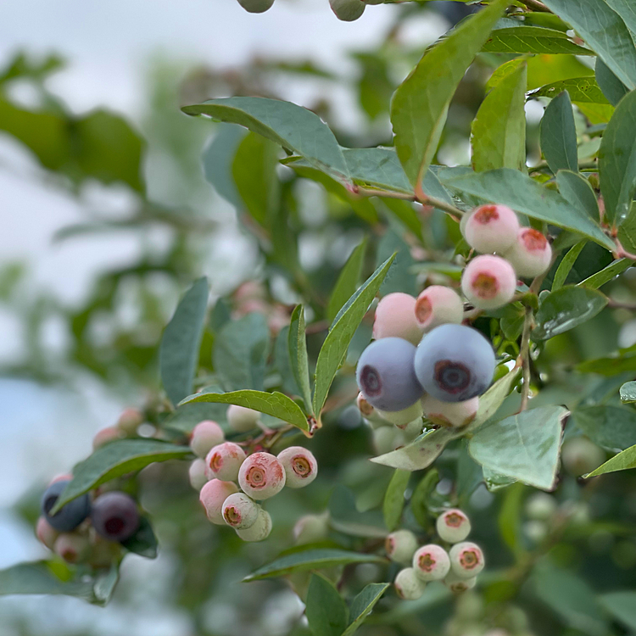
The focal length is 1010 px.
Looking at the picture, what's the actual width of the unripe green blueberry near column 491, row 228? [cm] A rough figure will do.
1cm.

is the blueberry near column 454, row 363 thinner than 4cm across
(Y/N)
Y.

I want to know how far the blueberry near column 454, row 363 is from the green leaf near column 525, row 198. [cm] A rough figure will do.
4cm.

